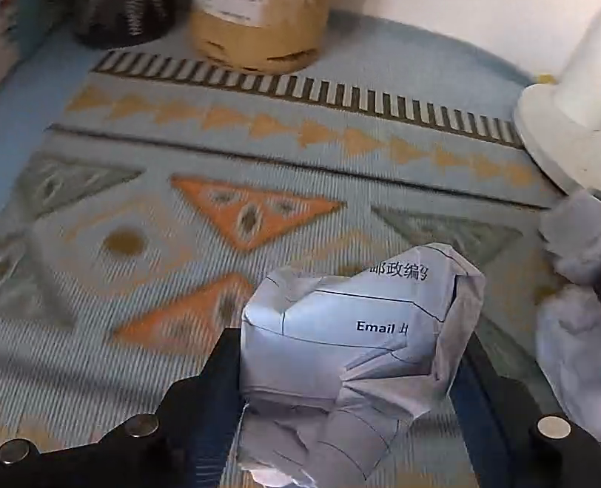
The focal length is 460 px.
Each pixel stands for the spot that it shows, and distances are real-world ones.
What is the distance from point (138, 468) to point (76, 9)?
300 millimetres

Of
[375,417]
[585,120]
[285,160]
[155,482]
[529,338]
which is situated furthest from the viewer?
[585,120]

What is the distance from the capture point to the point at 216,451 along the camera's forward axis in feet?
0.274

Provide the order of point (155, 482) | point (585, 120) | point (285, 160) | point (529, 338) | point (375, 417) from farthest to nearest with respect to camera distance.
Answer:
point (585, 120) → point (285, 160) → point (529, 338) → point (375, 417) → point (155, 482)

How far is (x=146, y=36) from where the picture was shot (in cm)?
27.6

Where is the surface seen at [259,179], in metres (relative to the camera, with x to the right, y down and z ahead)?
(-0.020, -0.031, 0.216)

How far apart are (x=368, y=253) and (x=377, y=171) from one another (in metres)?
0.055

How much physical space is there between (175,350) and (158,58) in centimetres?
19.8

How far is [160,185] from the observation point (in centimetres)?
20.4

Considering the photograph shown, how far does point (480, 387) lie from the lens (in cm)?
8.6

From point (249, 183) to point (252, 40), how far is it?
100 mm

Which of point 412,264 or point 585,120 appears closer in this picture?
point 412,264

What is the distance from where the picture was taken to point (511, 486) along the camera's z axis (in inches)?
2.49

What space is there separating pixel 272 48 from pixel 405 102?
0.307 feet

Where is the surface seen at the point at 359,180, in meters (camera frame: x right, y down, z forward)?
(0.030, -0.032, 0.228)

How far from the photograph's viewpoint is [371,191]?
0.735 ft

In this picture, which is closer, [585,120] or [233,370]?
[233,370]

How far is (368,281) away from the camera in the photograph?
101 millimetres

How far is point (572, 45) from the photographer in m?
0.313

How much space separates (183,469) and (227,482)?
0.072 m

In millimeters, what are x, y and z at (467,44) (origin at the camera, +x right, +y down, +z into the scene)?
(135, -164, 331)

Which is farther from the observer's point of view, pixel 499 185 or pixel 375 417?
pixel 499 185

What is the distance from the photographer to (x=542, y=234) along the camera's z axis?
0.735 ft
